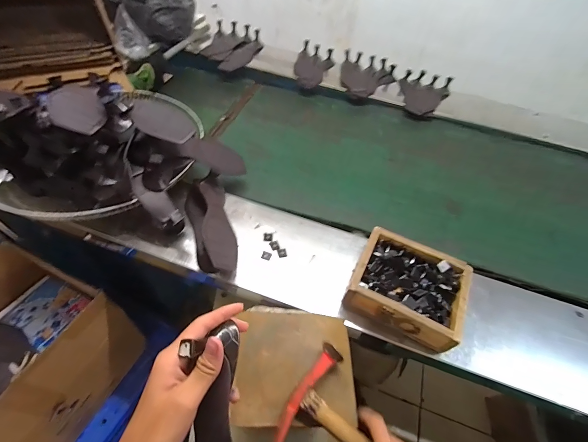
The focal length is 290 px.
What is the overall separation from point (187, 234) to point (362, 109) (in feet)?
2.238

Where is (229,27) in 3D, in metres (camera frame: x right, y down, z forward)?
(-0.258, -0.761, 1.164)

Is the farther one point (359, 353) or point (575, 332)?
point (359, 353)

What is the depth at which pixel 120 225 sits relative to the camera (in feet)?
2.128

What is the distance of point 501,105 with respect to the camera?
105.1 centimetres

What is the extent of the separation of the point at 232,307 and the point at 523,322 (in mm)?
537

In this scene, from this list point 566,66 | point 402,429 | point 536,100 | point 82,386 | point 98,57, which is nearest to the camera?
point 82,386

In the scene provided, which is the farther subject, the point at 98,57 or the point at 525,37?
the point at 525,37

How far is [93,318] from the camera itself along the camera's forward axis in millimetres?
640

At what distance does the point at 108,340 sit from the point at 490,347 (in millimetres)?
829

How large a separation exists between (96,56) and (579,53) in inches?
95.38

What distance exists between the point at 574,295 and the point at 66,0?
157.9cm

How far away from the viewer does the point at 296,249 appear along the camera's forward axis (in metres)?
0.585

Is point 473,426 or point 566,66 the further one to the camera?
point 566,66

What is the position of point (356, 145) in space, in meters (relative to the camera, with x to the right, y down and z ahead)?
(0.177, -0.214, 0.846)

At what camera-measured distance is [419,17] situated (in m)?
1.624

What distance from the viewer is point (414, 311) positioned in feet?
1.532

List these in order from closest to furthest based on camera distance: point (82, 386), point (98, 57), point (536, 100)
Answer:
point (82, 386)
point (98, 57)
point (536, 100)

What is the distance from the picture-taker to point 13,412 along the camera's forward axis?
1.765 ft

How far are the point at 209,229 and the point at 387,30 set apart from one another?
1716 millimetres

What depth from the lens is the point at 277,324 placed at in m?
0.455

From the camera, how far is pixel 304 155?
79.2cm

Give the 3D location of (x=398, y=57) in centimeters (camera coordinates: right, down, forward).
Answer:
(58.9, -92.0, 169.4)
